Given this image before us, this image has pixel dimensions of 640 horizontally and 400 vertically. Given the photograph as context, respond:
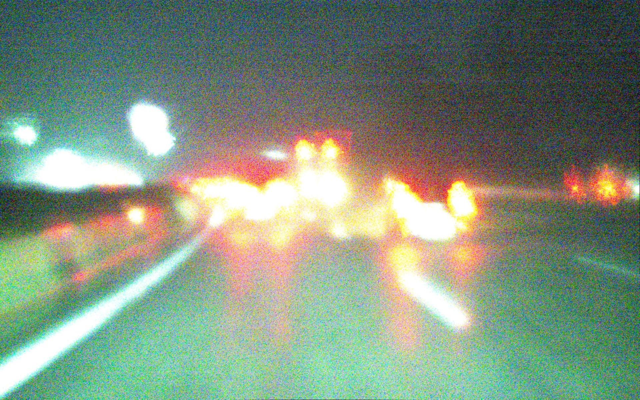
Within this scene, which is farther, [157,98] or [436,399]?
[157,98]

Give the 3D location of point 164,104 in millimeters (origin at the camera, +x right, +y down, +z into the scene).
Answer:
(-4901, -2901, 36587)

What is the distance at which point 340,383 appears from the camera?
8.71 m

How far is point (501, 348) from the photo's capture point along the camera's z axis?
34.1ft

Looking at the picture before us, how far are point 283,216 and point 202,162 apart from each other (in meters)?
3.88

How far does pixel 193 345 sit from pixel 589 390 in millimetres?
3823

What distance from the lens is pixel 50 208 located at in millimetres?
19781

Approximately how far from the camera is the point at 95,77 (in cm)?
3607

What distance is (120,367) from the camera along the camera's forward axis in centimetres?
932

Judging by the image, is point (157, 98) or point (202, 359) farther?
point (157, 98)

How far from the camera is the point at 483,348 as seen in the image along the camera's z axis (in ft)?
34.3

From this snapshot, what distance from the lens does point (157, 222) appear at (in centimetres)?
3649

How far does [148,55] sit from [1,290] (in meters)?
24.0

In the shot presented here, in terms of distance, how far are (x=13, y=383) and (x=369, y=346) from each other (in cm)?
332

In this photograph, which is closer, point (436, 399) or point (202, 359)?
point (436, 399)

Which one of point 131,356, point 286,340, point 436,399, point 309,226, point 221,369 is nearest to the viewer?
point 436,399

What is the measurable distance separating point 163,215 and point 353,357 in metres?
27.3

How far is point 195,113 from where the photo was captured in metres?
36.7

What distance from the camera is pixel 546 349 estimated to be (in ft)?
34.3

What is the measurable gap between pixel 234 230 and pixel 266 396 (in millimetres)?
26402

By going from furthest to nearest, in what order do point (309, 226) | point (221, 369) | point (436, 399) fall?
1. point (309, 226)
2. point (221, 369)
3. point (436, 399)

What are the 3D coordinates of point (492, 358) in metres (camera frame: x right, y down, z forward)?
(1.53, 1.42, 10.02)

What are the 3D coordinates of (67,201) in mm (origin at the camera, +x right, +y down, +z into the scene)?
(-4887, 110, 22266)
